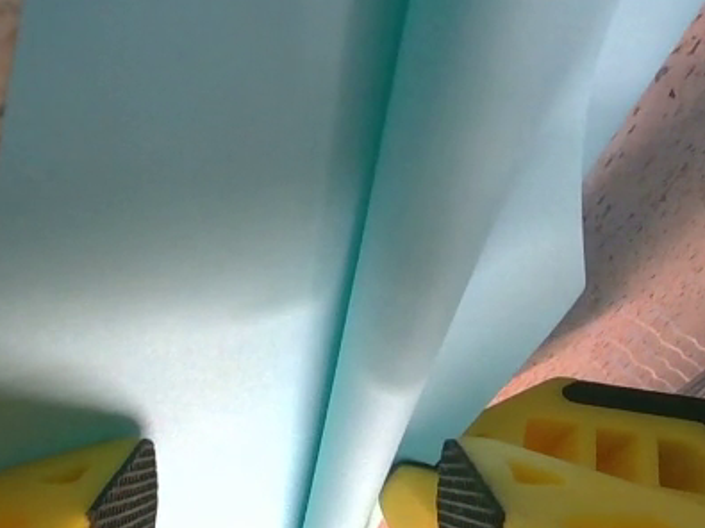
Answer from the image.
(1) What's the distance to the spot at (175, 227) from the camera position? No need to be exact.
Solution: approximately 71mm
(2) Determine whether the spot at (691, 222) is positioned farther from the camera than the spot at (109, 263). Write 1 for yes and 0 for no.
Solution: 1
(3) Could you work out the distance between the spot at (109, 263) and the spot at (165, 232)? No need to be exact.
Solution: approximately 6mm
